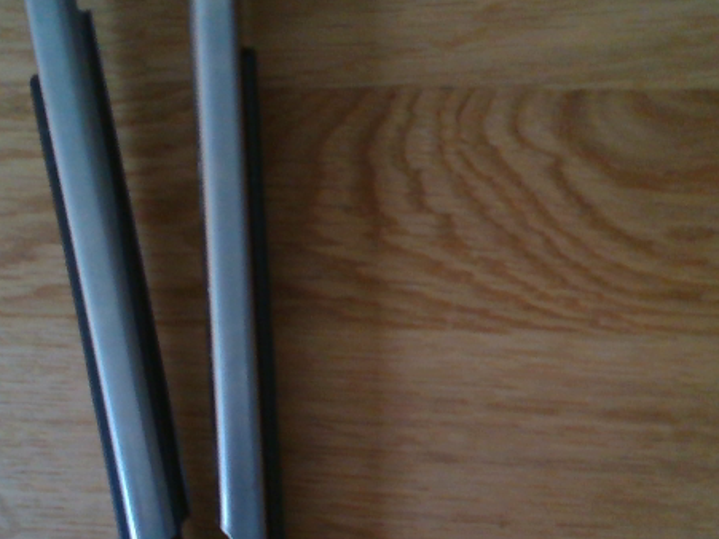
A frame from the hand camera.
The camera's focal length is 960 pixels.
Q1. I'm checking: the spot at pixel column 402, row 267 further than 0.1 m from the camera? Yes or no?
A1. Yes.

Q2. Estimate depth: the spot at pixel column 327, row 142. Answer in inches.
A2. Close to 8.2 in.

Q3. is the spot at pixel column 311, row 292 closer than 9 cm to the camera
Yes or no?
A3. No.

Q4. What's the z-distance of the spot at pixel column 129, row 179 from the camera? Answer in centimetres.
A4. It's 21.0 cm away.

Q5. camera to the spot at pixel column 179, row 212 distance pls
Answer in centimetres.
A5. 21.0 cm, roughly.

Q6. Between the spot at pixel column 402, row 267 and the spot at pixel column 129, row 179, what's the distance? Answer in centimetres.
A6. 6.2 cm or so.

